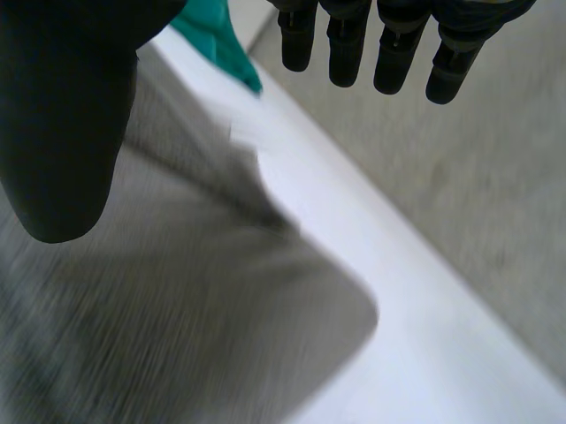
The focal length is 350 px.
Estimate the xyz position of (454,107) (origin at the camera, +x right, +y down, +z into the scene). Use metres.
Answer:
(0.325, -0.190, 0.645)

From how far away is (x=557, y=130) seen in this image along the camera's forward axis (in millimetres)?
555

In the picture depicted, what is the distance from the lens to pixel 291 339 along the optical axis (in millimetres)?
228

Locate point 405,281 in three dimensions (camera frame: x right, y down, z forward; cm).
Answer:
(15.7, 9.0, 43.5)

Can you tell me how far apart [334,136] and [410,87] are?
0.19 meters

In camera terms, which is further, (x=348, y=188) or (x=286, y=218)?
(x=348, y=188)

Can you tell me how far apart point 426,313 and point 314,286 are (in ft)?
0.63

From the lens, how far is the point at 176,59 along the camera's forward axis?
49.3cm

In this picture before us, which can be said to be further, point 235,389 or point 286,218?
point 286,218

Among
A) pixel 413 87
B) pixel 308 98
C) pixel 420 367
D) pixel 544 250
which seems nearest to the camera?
pixel 420 367

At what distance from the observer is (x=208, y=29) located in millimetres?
644

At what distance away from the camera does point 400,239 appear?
56.0cm

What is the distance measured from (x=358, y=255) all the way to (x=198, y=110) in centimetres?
25.1

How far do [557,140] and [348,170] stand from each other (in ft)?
1.11

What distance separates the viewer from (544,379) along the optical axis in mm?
524

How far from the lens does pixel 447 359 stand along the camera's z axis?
35.1cm

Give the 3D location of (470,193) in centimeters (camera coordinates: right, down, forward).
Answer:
(34.5, -2.8, 62.6)

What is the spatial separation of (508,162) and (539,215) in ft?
0.33

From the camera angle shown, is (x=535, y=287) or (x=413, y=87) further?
(x=413, y=87)

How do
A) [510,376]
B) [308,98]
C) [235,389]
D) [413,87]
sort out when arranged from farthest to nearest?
[308,98]
[413,87]
[510,376]
[235,389]

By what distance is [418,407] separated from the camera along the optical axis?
260mm

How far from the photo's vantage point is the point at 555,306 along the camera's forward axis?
55.1cm

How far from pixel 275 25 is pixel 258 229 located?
2.552ft
